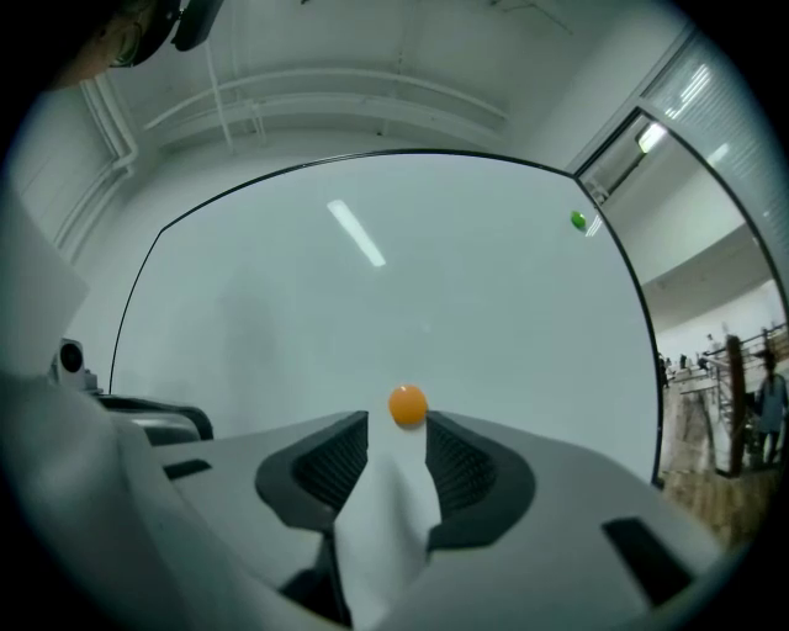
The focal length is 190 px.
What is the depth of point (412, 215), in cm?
20.7
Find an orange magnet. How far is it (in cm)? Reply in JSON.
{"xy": [407, 406], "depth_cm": 13.7}
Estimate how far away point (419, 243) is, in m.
0.19
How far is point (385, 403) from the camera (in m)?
0.14
